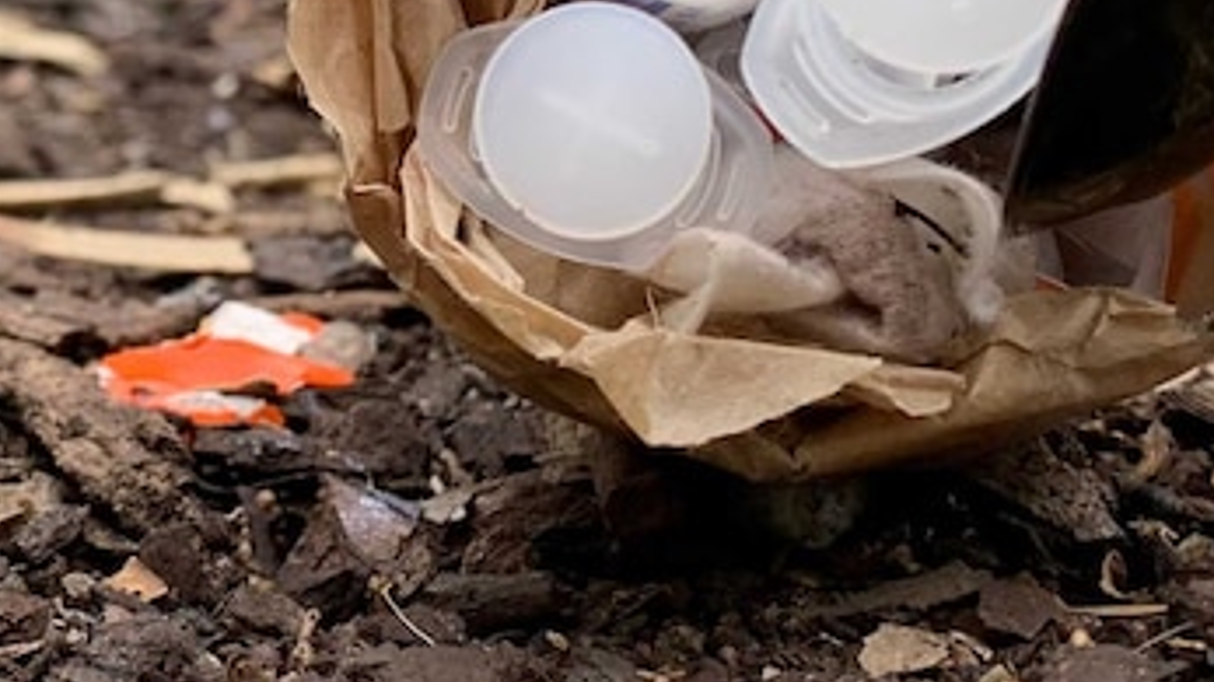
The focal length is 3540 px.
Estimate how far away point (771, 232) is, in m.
0.342
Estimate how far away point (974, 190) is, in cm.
33.7
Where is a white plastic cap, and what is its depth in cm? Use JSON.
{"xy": [589, 134], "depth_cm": 33.0}
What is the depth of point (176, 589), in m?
0.372
